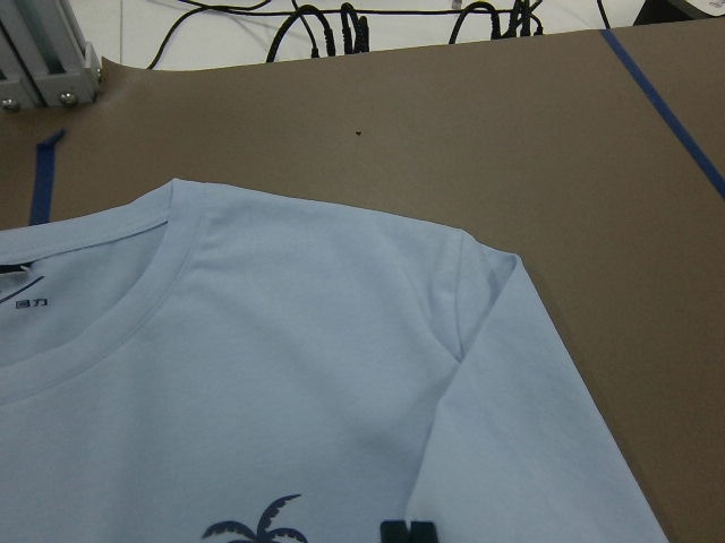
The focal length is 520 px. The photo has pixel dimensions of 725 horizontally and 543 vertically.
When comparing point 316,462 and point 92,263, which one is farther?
point 92,263

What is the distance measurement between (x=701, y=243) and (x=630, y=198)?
47 mm

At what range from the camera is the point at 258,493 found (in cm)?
21.8

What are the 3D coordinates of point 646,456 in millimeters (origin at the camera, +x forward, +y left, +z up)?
(236, -127, -84)

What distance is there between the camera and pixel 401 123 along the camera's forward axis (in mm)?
343

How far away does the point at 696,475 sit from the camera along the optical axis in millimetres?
232

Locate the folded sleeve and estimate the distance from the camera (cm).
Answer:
(509, 429), 23.9 cm

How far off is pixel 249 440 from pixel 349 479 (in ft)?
0.152

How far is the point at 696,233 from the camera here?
0.308m

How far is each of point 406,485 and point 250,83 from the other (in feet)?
0.894

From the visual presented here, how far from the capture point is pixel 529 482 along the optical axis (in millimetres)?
226

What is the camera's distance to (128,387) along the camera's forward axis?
23.8cm

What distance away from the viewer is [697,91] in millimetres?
380

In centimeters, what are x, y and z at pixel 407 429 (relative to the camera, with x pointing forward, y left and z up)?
(23.6, -2.0, -7.2)

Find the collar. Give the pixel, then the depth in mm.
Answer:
[102,328], 253 mm

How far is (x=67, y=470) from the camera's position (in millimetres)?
218

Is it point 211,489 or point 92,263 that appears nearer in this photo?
point 211,489

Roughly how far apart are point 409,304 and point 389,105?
152mm

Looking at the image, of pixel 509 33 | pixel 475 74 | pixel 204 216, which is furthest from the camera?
pixel 509 33
